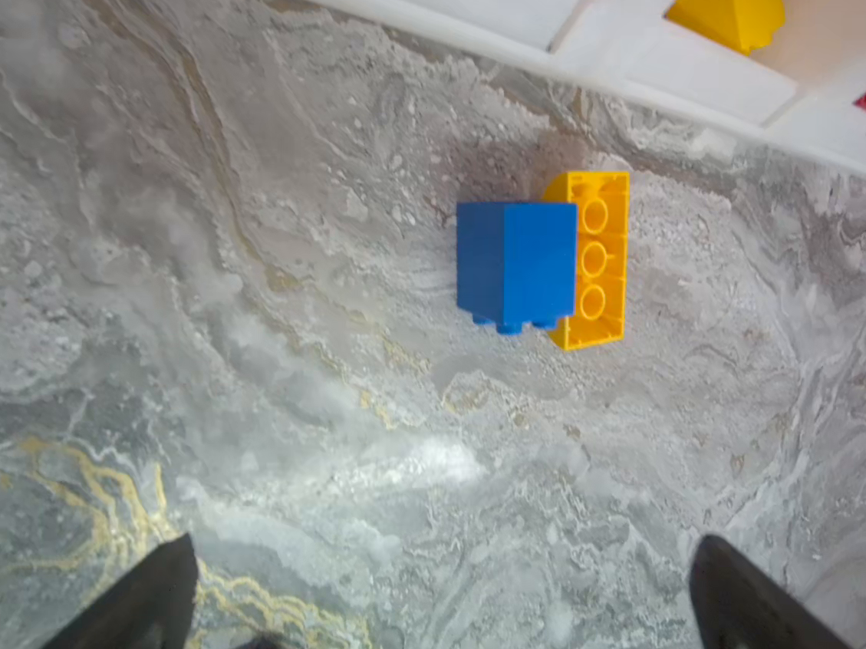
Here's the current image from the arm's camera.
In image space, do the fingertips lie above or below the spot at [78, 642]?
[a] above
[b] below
a
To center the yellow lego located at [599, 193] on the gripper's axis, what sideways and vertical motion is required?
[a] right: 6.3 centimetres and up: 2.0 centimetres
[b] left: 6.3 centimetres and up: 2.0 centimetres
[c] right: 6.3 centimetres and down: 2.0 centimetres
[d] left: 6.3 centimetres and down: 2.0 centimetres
a
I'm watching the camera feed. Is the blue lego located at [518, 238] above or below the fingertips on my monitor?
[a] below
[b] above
b
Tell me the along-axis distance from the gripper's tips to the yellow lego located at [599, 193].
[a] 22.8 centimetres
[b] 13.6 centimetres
b
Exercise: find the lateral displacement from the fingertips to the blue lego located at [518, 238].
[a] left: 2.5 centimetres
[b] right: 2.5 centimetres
b
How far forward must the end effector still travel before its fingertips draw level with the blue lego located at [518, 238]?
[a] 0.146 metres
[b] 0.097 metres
b
